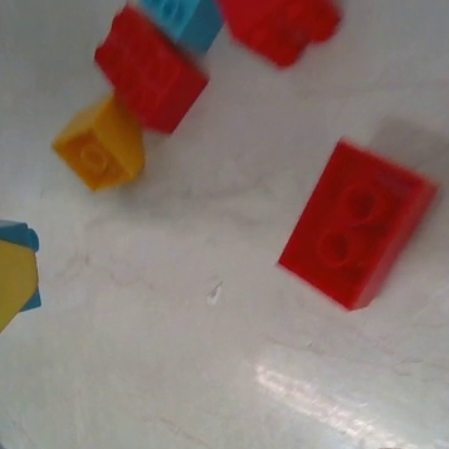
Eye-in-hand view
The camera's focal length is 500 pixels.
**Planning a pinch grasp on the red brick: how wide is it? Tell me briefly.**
It measures about 3.5 cm.

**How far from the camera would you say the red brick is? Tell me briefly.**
Around 16.1 cm.

